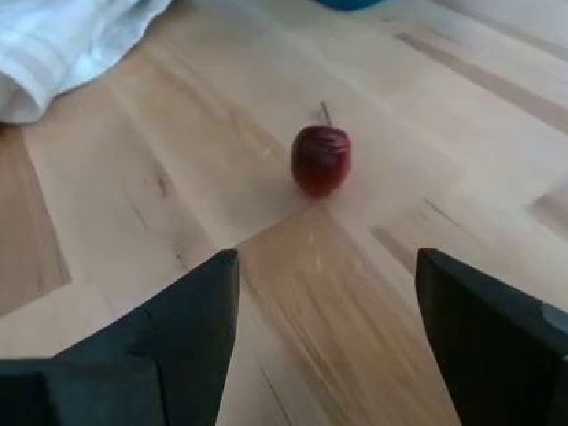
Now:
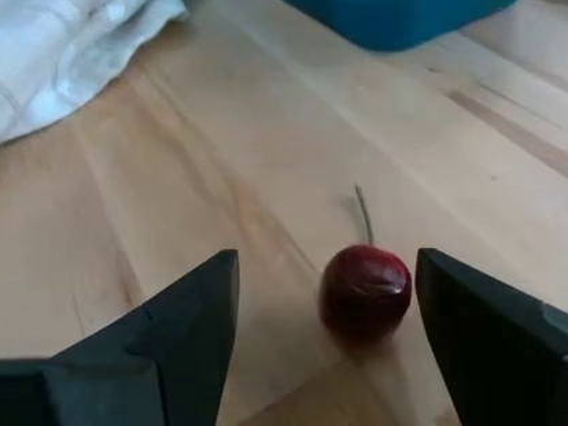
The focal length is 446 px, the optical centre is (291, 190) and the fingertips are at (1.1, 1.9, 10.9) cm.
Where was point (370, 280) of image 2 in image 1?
[323, 139]
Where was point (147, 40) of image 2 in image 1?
[158, 14]
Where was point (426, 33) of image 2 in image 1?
out of view
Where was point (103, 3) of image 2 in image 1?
out of view
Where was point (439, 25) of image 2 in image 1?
out of view
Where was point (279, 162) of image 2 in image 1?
[266, 94]
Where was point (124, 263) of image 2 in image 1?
[158, 166]
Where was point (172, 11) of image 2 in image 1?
out of view
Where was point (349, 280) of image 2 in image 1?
[309, 143]
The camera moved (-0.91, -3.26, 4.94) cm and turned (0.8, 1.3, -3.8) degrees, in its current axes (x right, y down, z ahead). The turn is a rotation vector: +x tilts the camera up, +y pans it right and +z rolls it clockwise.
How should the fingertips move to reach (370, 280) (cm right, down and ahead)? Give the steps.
Same point in image 1: (323, 139)
Lens distortion: small
With the camera's turn undone = (323, 139) rotated by (-0.8, -1.3, 3.8) degrees = (316, 147)
Disparity in y = 147 - 280 = -133 px
Pixels from centre = 147 - 190 = -43 px
Depth = (focal length * move down - pixels from centre * move ahead) / disparity = (446 * (-3.26) - (-43) * 4.94) / (-133) = (-1453.96 - (-212.42)) / (-133) = -1241.54 / (-133) = 9.3 cm
Right of the camera = (x - centre x) * depth / focal length = (370 - 291) * 9.3 / 446 = 1.6 cm
Down from the camera = (y - centre y) * depth / focal length = (280 - 190) * 9.3 / 446 = 1.9 cm
From the fingertips = (right, down, depth) - fingertips = (1.6, 1.9, 9.3) - (1.1, 1.9, 10.9) = (0.5, 0.0, -1.6) cm
Between the fingers? yes
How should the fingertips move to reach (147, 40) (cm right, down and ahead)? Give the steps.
Same point in image 1: (158, 14)
Lens distortion: small
With the camera's turn undone = (158, 14) rotated by (-0.8, -1.3, 3.8) degrees = (159, 11)
Disparity in y = 11 - 40 = -29 px
Pixels from centre = 11 - 190 = -179 px
Depth = (focal length * move down - pixels from centre * move ahead) / disparity = (446 * (-3.26) - (-179) * 4.94) / (-29) = (-1453.96 - (-884.26)) / (-29) = -569.7 / (-29) = 19.6 cm
Right of the camera = (x - centre x) * depth / focal length = (147 - 291) * 19.6 / 446 = -6.3 cm
Down from the camera = (y - centre y) * depth / focal length = (40 - 190) * 19.6 / 446 = -6.6 cm
From the fingertips = (right, down, depth) - fingertips = (-6.3, -6.6, 19.6) - (1.1, 1.9, 10.9) = (-7.4, -8.5, 8.7) cm
Between the fingers? no
